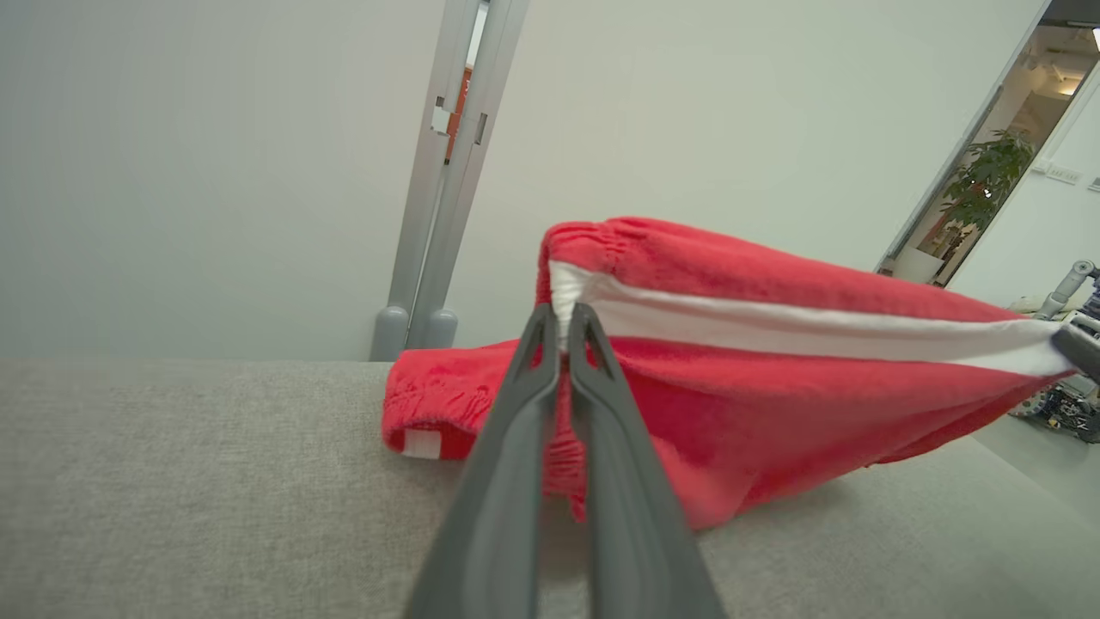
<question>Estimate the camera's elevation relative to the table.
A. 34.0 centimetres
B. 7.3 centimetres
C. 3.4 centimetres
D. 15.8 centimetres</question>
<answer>D</answer>
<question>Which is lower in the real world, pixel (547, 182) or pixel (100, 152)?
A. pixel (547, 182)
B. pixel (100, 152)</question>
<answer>B</answer>
